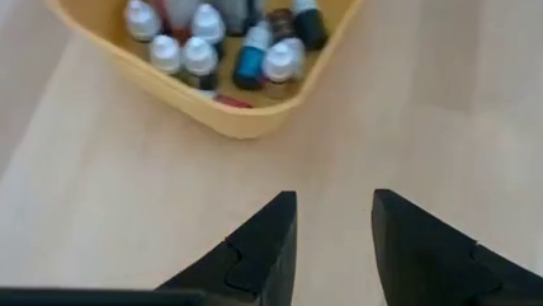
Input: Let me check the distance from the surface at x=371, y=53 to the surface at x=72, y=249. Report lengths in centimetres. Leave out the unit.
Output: 22.9
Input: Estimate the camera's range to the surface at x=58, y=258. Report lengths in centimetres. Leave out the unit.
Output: 23.4
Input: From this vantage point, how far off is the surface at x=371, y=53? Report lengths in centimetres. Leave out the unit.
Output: 29.2
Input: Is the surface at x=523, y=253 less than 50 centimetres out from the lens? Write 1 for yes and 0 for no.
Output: 1
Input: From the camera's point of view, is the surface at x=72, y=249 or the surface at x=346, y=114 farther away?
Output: surface at x=346, y=114
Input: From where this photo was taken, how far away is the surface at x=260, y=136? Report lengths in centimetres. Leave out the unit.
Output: 26.5
